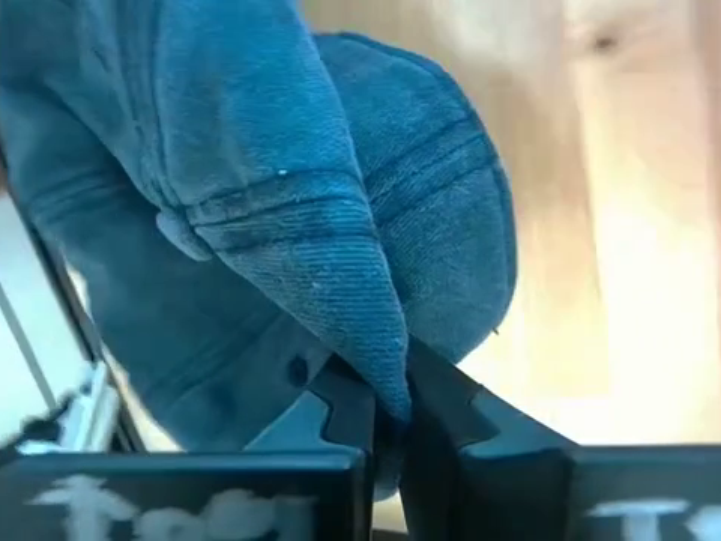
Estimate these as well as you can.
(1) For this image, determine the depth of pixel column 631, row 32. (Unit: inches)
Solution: 5.6 inches
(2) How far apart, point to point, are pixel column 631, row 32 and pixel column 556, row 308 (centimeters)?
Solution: 8.9 centimeters
